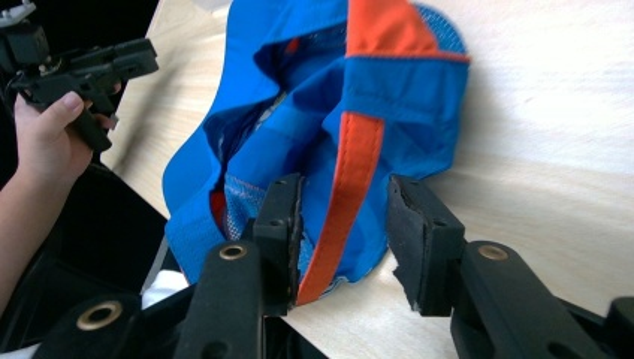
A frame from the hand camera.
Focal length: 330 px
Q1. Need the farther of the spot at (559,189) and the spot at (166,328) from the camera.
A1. spot at (559,189)

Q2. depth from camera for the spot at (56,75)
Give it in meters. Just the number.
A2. 0.325

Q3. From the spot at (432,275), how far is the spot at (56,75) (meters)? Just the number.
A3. 0.404

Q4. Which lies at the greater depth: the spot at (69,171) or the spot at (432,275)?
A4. spot at (69,171)

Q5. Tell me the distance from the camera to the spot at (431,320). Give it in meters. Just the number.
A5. 0.128

